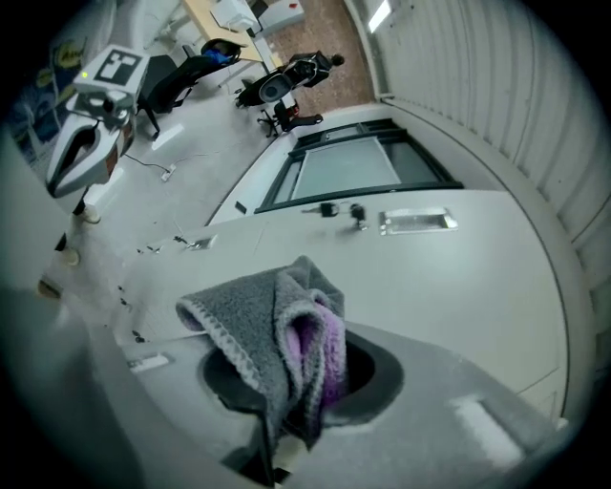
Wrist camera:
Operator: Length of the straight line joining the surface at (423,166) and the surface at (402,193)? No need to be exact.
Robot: 2055 mm
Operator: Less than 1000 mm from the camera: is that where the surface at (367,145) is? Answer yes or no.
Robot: no
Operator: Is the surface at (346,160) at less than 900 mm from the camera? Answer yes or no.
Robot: no
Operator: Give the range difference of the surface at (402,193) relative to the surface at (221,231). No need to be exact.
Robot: -122 mm
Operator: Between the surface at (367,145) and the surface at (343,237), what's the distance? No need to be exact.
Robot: 2563 mm
